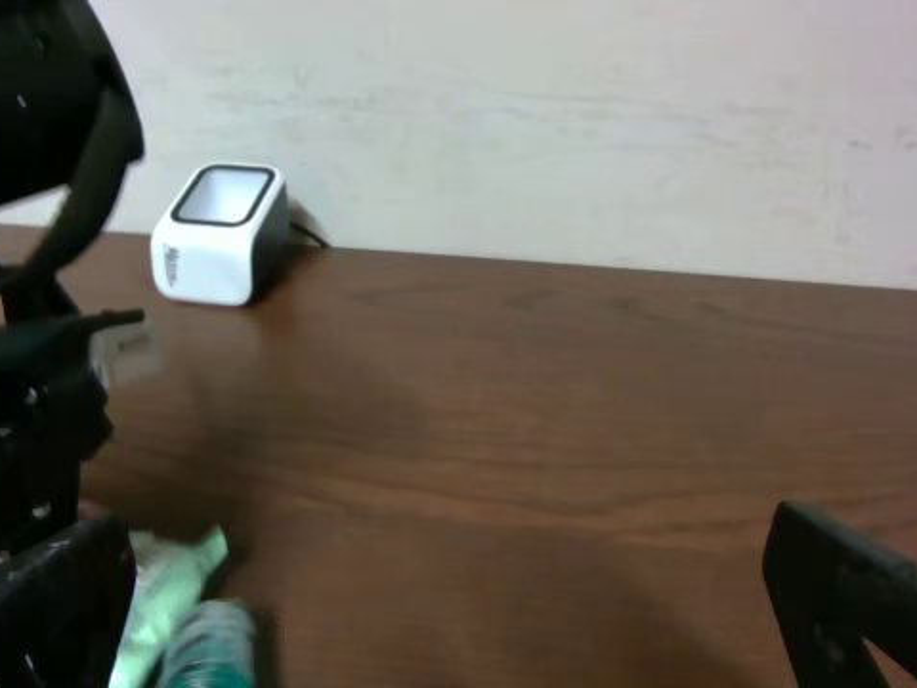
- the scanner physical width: 11.3 cm
